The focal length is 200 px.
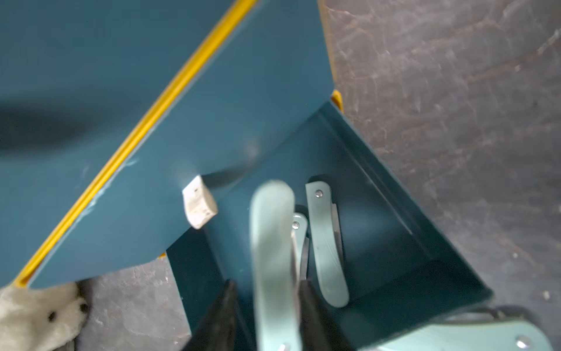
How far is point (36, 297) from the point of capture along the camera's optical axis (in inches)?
10.63

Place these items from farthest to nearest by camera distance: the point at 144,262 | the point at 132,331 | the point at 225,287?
the point at 132,331 > the point at 144,262 > the point at 225,287

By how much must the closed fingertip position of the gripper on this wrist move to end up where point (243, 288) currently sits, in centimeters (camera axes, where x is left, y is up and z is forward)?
(2.8, -5.7, 10.8)

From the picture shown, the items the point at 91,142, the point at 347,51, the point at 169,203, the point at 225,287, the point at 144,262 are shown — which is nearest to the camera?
the point at 91,142

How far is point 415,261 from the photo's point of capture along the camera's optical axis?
0.486ft

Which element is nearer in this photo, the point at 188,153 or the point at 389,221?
the point at 188,153

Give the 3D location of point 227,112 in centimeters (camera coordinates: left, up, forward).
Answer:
(1.8, 2.5, 8.4)

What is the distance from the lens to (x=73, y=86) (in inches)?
2.00

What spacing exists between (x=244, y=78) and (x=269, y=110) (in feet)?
0.08

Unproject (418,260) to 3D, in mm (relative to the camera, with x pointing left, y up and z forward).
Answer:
(-112, -59, 148)

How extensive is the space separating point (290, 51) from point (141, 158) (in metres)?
0.07

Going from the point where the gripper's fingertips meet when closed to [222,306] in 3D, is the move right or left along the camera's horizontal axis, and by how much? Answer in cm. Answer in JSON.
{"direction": "left", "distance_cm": 1.9}

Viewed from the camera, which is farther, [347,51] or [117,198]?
[347,51]

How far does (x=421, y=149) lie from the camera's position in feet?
0.53

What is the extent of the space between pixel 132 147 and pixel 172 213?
59 mm

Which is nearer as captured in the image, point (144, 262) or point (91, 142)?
point (91, 142)

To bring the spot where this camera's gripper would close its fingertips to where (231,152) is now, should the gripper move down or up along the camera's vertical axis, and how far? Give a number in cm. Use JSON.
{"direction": "up", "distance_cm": 6.3}

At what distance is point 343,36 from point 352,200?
6.22 inches

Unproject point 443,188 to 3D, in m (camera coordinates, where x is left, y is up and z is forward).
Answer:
(-0.133, -0.009, 0.150)

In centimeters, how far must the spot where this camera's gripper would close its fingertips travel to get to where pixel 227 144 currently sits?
6.9

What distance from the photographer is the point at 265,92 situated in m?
0.09

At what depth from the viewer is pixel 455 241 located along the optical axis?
0.469 feet

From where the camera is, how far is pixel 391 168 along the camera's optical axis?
0.548 feet

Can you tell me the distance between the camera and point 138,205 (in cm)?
10.0

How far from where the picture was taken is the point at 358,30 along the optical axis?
0.20 m

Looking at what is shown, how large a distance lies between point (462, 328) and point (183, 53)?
0.21 m

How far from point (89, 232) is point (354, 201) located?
17.9cm
